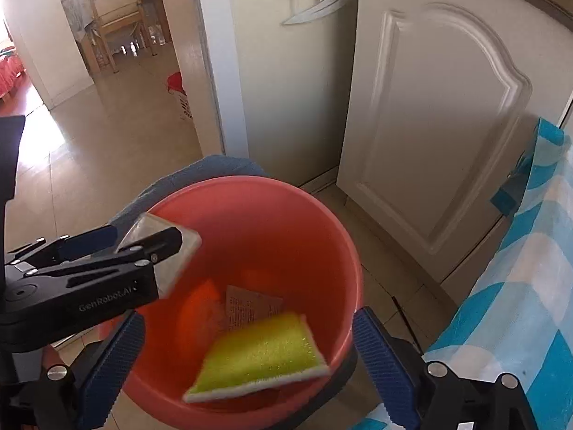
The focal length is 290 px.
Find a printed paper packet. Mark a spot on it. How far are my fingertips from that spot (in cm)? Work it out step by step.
Where the fingertips would meet: pixel (253, 313), depth: about 12.9 cm
Printed paper packet: pixel (252, 306), depth: about 38.7 cm
Ahead = object depth - fingertip depth = 38.7 - 12.9 = 25.8 cm
Right of the fingertips: about 0.0 cm
Down from the fingertips: about 6.3 cm
Total distance = sqrt(ahead^2 + right^2 + down^2) = sqrt(25.8^2 + 0.0^2 + 6.3^2) = 26.6 cm
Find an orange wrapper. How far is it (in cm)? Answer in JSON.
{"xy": [203, 304], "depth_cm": 39.1}
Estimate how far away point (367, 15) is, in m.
0.370
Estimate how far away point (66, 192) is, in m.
1.086
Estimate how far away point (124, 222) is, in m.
0.305
